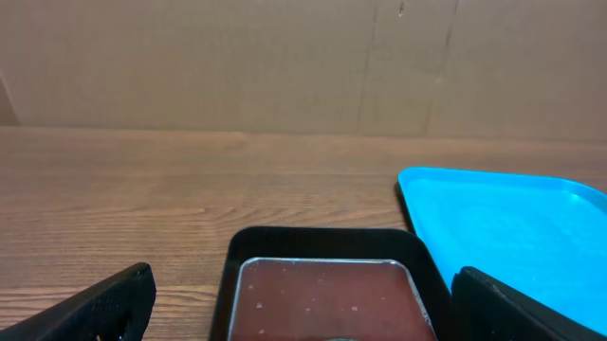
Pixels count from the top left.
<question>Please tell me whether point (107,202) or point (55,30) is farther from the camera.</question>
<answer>point (55,30)</answer>
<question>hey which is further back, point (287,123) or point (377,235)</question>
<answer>point (287,123)</answer>
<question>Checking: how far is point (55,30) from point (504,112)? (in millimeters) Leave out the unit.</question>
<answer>853</answer>
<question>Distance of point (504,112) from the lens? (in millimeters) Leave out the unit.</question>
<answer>637</answer>
